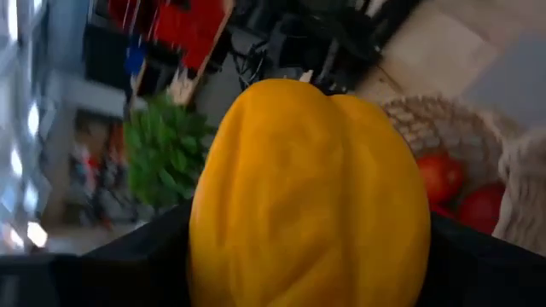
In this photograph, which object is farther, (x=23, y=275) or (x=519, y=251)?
(x=519, y=251)

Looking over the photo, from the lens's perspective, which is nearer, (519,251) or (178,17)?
(519,251)

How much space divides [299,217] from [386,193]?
24mm

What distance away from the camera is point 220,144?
0.252 feet

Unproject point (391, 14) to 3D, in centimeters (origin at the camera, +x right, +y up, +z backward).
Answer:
(23.8, 29.1, -56.0)

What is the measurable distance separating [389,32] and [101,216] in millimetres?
4713

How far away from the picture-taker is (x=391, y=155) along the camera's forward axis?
77 millimetres

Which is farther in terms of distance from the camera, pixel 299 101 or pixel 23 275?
pixel 299 101

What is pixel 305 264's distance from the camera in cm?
6.8

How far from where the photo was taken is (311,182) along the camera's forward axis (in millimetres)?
70

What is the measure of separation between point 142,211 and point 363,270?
4.71 m

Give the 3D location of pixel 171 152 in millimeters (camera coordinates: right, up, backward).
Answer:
(-181, 7, -487)

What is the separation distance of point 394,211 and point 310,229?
0.073 feet

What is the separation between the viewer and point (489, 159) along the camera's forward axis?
36.6 centimetres

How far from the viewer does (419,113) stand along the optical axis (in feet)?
1.19

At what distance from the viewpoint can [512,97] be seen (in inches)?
14.96

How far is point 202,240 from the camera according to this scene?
2.77 inches

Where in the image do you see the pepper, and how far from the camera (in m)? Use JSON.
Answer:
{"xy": [311, 192], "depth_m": 0.070}
